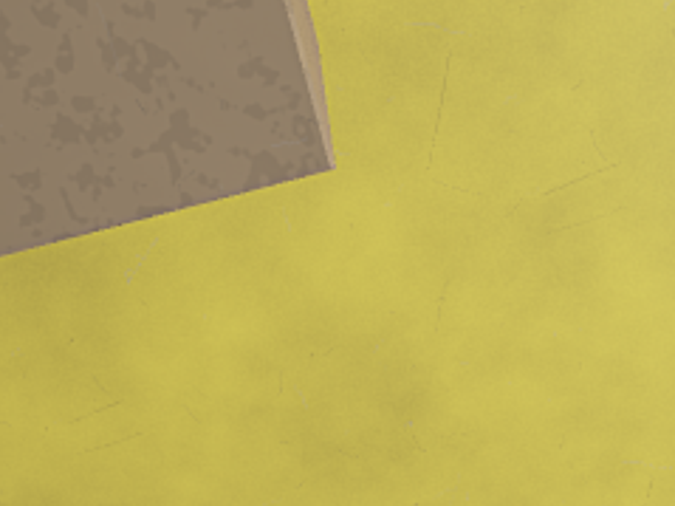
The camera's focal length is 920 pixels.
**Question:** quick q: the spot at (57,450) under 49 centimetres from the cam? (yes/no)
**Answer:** Yes

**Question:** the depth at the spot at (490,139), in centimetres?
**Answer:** 24.0 centimetres.

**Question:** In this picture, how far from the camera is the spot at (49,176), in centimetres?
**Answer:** Maybe 14.7 centimetres.

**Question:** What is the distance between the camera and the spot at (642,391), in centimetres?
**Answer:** It's 27.9 centimetres away.

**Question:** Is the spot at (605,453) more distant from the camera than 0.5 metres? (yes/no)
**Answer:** No

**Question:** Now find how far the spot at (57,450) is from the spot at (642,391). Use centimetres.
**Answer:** ~17.9 centimetres

